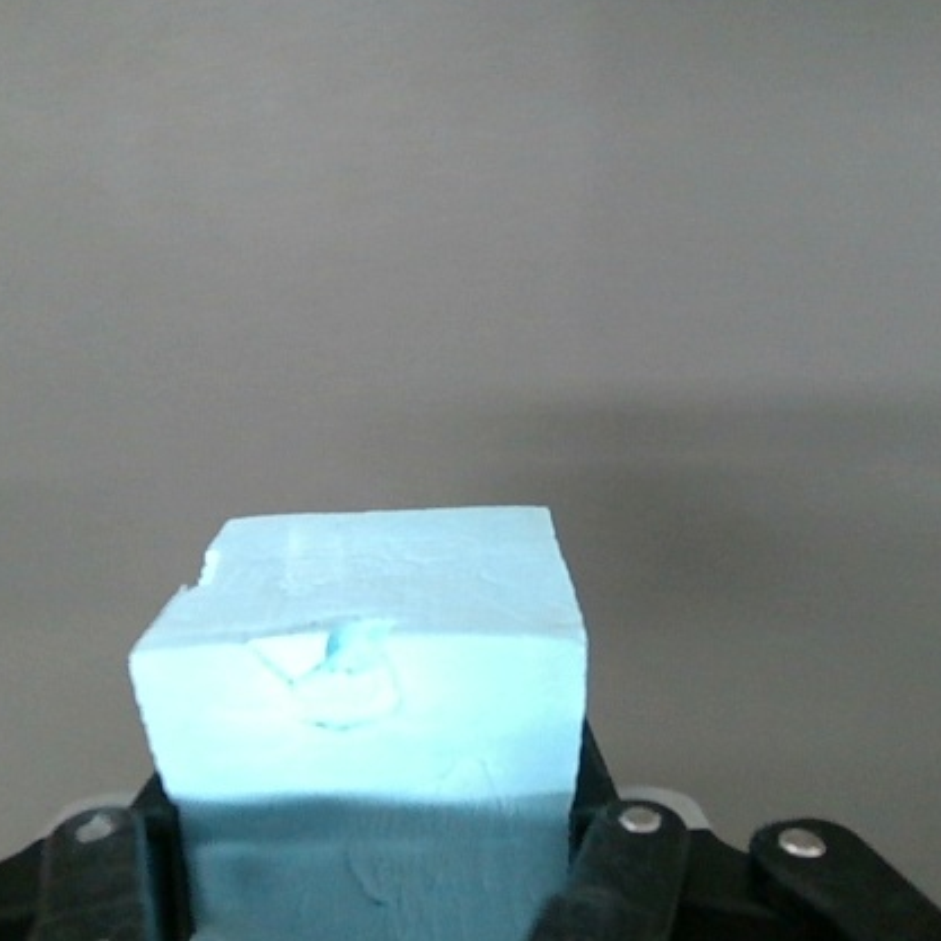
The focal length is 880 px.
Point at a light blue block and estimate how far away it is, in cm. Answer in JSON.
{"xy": [359, 693], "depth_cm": 11.5}
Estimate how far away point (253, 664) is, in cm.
11.4
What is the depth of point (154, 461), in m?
0.431
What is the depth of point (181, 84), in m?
0.385
